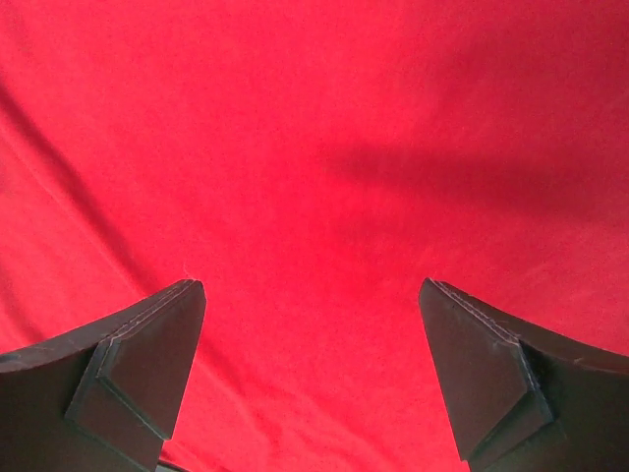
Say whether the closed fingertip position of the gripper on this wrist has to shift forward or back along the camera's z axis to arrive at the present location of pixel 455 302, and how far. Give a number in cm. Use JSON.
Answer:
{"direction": "back", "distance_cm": 3.2}

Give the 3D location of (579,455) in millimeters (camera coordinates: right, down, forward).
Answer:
(45, 37, 65)

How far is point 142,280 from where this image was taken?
10.83 inches

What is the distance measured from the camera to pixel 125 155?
0.24m

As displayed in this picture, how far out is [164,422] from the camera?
112 millimetres

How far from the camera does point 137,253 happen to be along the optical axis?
0.27 metres

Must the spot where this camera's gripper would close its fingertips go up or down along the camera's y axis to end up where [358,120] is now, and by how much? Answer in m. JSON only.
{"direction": "up", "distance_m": 0.076}

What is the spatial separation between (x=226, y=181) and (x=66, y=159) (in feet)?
0.37

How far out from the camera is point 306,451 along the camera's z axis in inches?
12.19

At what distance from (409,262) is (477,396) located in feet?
0.40

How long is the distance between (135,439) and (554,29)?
207mm

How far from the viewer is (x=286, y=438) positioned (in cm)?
30.8

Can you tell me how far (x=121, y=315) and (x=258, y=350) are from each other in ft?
0.60

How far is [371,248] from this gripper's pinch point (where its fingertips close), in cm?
8.1

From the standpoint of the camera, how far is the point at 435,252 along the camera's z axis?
212 mm

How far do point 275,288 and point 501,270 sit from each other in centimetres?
13.3

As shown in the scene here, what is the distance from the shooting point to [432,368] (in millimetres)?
245

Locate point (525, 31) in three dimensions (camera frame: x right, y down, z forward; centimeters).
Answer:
(9.0, -8.5, 16.1)

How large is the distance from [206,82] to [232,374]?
20.7 centimetres

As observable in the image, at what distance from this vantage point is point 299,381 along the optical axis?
10.94 inches

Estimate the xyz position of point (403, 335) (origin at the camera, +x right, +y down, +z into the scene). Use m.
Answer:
(0.056, 0.063, 0.240)

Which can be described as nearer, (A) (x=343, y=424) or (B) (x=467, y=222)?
(B) (x=467, y=222)

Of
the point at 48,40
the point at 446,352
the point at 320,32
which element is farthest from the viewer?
the point at 48,40

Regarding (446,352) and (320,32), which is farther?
(320,32)

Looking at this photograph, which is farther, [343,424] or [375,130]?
[343,424]

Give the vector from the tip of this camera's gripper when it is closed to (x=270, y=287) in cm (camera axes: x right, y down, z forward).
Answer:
(-2.4, 1.5, 10.1)

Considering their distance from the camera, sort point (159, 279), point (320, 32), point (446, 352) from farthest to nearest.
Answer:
1. point (159, 279)
2. point (320, 32)
3. point (446, 352)
